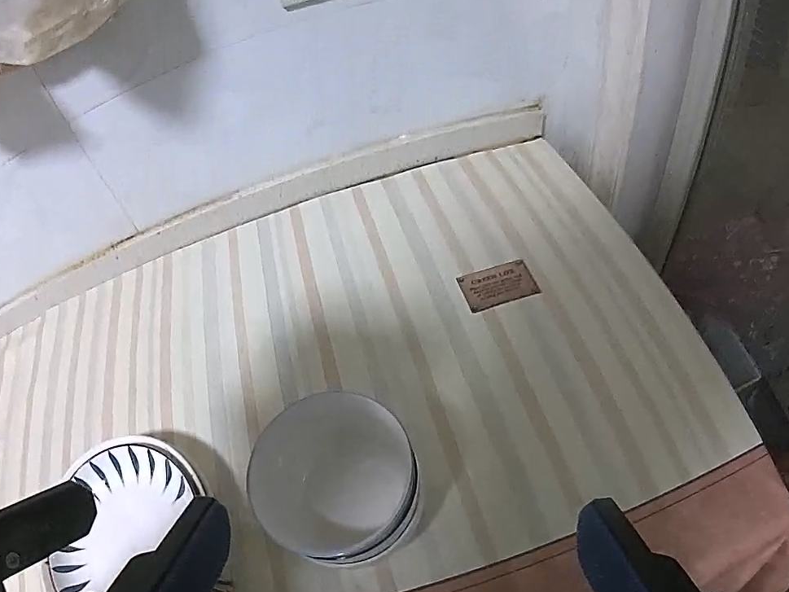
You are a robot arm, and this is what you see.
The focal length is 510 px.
Q1. Do you know how wide the white bowl at 334,470 is (m)?
A1. 0.114

Q2. What's the length of the vector from the white bowl at 334,470 to the striped cloth at 533,407 (m)?
A2. 0.179

